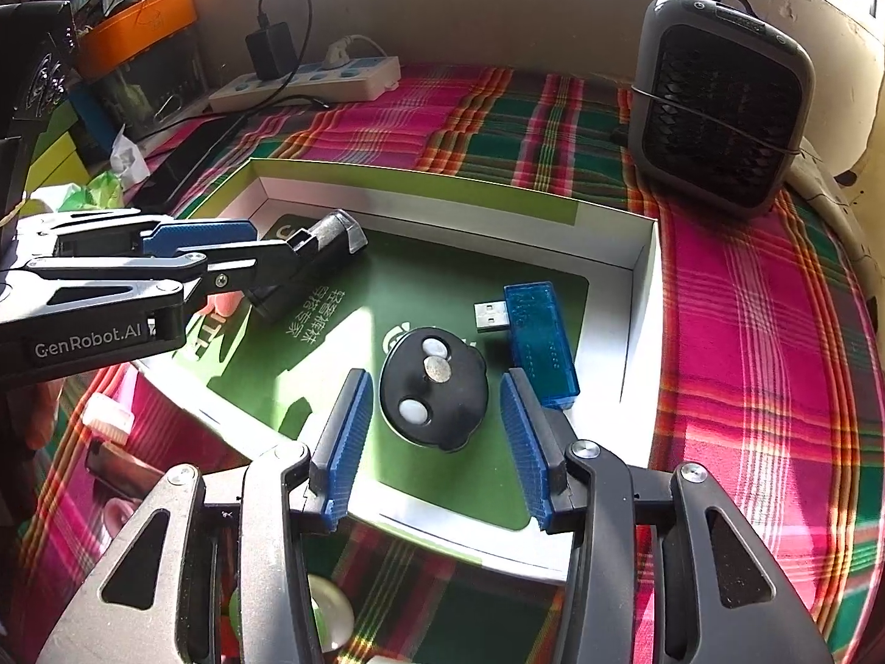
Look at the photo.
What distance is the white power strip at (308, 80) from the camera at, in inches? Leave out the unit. 13
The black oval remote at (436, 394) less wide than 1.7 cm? No.
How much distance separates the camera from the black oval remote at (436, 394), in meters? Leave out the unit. 0.12
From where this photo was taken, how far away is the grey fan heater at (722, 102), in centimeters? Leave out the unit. 15
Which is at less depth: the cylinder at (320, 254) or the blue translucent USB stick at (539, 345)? blue translucent USB stick
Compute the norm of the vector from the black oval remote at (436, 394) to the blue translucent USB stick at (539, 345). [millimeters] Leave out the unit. 43
